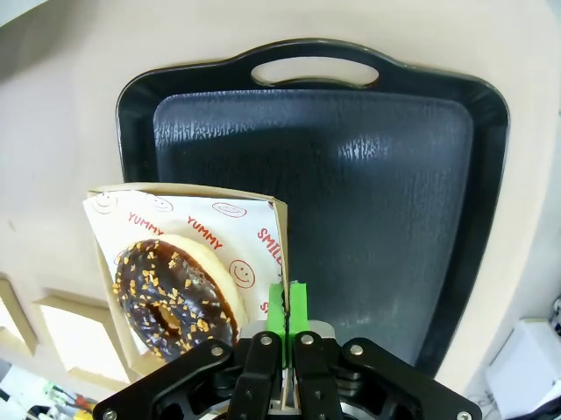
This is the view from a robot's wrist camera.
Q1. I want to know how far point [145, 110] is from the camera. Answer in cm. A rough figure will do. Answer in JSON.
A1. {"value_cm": 22}

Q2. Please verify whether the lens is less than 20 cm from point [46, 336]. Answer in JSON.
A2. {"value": false}

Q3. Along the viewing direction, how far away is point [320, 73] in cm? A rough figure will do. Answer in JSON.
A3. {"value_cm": 20}

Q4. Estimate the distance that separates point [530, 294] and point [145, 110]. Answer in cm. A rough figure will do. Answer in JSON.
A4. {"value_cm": 184}

